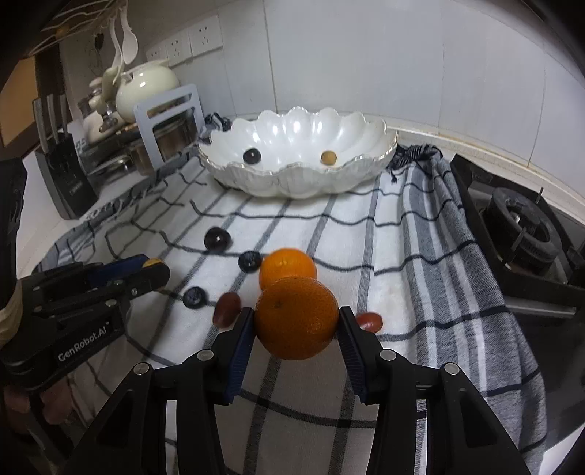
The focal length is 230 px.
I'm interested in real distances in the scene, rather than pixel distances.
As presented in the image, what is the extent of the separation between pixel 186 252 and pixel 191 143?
36.6 cm

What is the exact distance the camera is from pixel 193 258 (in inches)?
8.72

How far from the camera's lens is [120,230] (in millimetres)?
264

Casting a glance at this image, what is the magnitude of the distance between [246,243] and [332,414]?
0.175 metres

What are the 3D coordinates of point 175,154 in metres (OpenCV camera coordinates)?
(-0.262, -0.211, 0.408)

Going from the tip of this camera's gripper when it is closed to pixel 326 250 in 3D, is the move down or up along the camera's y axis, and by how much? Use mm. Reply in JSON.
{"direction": "up", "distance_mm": 37}

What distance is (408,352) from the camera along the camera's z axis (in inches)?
5.29

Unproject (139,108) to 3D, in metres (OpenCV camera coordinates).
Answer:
(-0.279, -0.256, 0.269)

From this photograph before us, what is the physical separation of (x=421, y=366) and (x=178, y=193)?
1.240 feet

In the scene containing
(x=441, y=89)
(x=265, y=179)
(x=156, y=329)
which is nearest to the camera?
(x=156, y=329)

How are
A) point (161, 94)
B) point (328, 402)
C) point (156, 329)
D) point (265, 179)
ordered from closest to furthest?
point (328, 402) < point (156, 329) < point (265, 179) < point (161, 94)

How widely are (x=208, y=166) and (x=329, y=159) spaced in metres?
0.172

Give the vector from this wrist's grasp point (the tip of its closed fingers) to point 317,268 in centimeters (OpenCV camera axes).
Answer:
(1.8, -2.1, 6.8)

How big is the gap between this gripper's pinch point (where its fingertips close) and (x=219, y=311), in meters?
0.070

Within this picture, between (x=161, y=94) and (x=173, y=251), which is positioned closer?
(x=173, y=251)

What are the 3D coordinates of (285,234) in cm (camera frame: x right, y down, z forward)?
(-1.0, -1.8, 23.3)

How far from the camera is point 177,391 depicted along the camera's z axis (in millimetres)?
55

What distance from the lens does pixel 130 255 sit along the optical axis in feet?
0.774

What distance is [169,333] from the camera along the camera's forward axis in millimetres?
162

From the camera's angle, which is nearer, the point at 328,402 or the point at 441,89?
the point at 328,402

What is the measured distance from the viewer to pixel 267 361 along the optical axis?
146 mm

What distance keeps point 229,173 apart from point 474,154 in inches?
18.08

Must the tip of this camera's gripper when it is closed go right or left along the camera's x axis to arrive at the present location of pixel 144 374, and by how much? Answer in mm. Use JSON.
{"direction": "left", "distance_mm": 56}

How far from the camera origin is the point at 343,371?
0.446 feet

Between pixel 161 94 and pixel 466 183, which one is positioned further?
pixel 161 94

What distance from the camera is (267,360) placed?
14.6cm

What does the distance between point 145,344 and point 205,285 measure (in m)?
0.082
